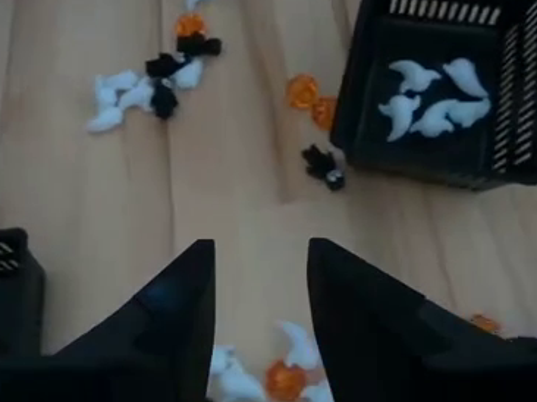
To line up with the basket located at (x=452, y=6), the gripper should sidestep right.
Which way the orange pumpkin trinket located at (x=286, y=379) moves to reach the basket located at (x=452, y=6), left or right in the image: right.
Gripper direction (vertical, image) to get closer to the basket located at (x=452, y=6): up.
